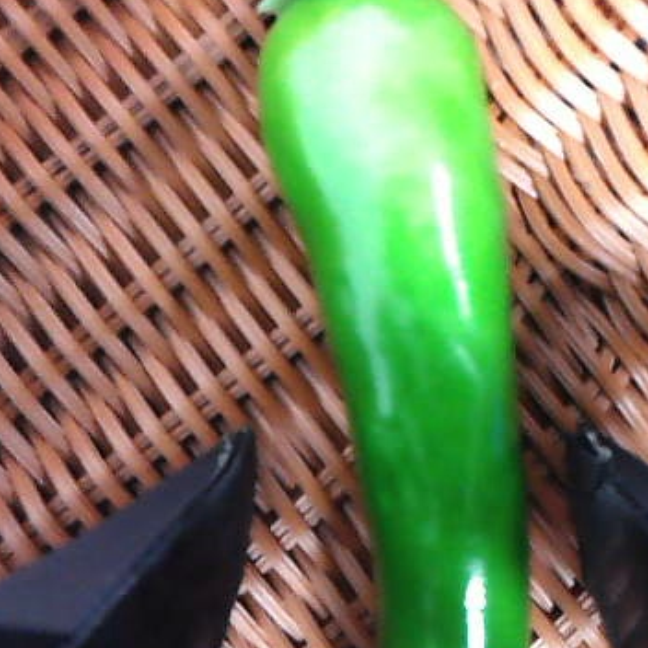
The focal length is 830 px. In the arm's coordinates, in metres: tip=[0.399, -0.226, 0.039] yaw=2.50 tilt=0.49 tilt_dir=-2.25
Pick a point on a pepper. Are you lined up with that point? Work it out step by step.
Pepper: pixel (400, 339)
Spot straight below the gripper: (420, 487)
Offset right in the image: about -0.003 m
Offset up in the image: about 0.021 m
Image right, in the arm's axes = (cos(yaw), sin(yaw)) = (cos(2.50), sin(2.50)) = (-0.801, 0.598)
Image up, in the arm's axes = (-sin(yaw), cos(yaw)) = (-0.598, -0.801)
Move = offset right * image right + offset up * image up = -0.003 * (-0.801, 0.598) + 0.021 * (-0.598, -0.801) = (-0.010, -0.019) m
Goal = tip + move = (0.399, -0.226) + (-0.010, -0.019) = (0.389, -0.245) m
Length of the move = sqrt((-0.010)^2 + (-0.019)^2) = 0.021 m
Lined up (within 0.02 m)? 0.021 >= 0.02, so no
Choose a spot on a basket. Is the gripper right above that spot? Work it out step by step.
Basket: pixel (87, 210)
Spot straight below the gripper: (420, 487)
Offset right in the image: about -0.056 m
Offset up in the image: about 0.045 m
Image right, in the arm's axes = (cos(yaw), sin(yaw)) = (cos(2.50), sin(2.50)) = (-0.801, 0.598)
Image up, in the arm's axes = (-sin(yaw), cos(yaw)) = (-0.598, -0.801)
Move = offset right * image right + offset up * image up = -0.056 * (-0.801, 0.598) + 0.045 * (-0.598, -0.801) = (0.018, -0.070) m
Goal = tip + move = (0.399, -0.226) + (0.018, -0.070) = (0.417, -0.296) m
Length of the move = sqrt(0.018^2 + (-0.070)^2) = 0.072 m
Lined up (within 0.02 m)? 0.072 >= 0.02, so no
